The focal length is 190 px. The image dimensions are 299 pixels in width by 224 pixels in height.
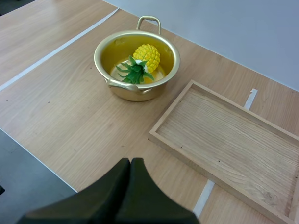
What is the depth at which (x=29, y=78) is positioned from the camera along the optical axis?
0.416 m

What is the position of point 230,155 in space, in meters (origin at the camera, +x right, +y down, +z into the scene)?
(0.144, 0.079, 0.334)

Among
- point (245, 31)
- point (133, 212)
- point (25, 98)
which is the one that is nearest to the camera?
point (133, 212)

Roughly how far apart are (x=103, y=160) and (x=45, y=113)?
6.06 inches

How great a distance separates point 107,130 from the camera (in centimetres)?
35.8

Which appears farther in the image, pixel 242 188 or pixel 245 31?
pixel 245 31

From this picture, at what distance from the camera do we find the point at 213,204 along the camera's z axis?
0.296 meters

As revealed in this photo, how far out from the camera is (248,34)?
421mm

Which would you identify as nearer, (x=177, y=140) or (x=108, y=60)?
(x=177, y=140)

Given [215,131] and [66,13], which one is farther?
[66,13]

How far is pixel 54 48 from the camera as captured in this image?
474 mm

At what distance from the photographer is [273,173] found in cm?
32.1

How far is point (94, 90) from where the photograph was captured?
0.409 metres

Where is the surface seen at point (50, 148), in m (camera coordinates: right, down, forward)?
(-0.173, 0.064, 0.333)

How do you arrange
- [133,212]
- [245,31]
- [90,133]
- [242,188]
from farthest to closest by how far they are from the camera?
1. [245,31]
2. [90,133]
3. [242,188]
4. [133,212]

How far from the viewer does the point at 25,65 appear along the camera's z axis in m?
0.438

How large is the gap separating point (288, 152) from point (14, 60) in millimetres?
611

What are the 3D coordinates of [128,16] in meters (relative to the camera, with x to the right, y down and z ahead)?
(-0.062, -0.284, 0.567)

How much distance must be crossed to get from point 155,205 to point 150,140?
0.292 metres

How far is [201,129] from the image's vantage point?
361mm

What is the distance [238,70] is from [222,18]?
0.129 m

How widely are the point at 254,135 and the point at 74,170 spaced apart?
333 mm

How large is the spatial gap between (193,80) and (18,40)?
17.58 inches
